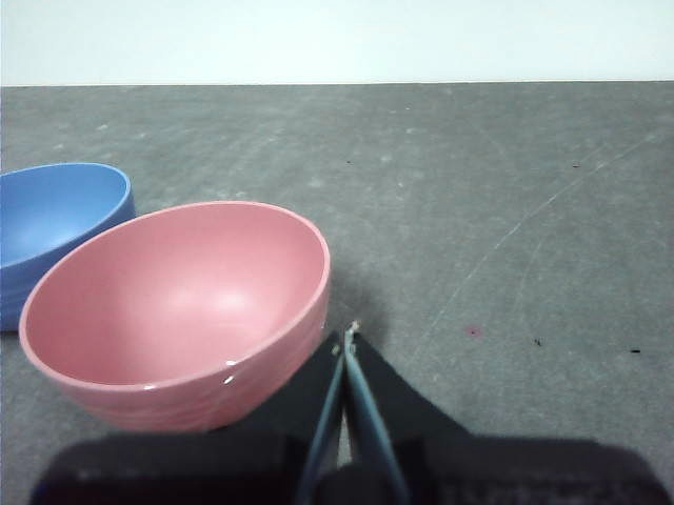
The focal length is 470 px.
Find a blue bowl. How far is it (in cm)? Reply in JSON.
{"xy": [57, 205], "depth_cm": 38.1}
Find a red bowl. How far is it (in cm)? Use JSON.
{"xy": [181, 315], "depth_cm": 29.6}
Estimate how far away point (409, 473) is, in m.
0.066
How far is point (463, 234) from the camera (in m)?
0.387
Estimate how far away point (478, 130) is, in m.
0.565
